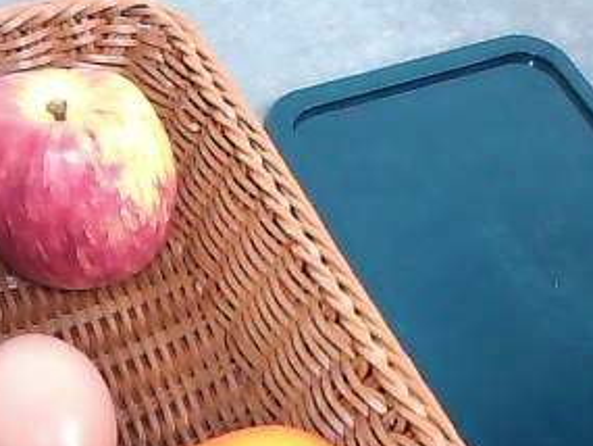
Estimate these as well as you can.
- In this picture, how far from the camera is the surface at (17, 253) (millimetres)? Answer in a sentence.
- The surface at (17, 253) lies at roughly 328 millimetres from the camera.
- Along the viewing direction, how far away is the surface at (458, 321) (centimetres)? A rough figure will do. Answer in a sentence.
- The surface at (458, 321) lies at roughly 38 centimetres from the camera.
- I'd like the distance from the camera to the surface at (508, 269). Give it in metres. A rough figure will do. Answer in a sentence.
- The camera sees the surface at (508, 269) at a depth of 0.40 metres.
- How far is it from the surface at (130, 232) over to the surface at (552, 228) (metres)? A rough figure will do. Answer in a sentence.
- The 3D distance between the surface at (130, 232) and the surface at (552, 228) comes to 0.19 metres.
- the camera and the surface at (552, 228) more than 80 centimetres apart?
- no
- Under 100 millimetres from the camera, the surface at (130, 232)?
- no
